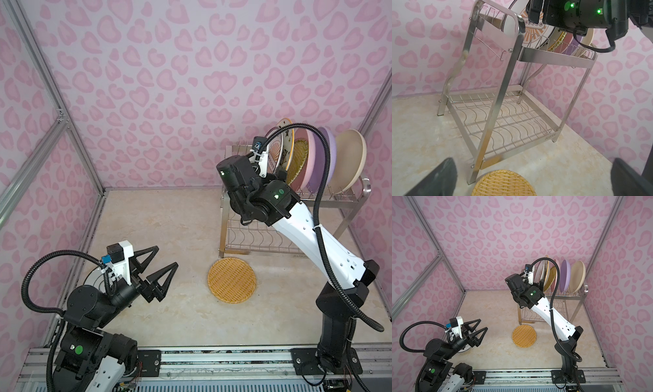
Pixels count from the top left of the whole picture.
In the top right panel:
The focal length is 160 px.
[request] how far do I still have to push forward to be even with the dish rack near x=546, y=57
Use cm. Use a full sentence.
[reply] Only counting the approach direction, the dish rack near x=546, y=57 is forward of the fingertip plane by 30.2 cm.
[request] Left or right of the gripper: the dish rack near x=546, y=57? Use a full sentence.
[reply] The lateral correction needed for the dish rack near x=546, y=57 is to the right.
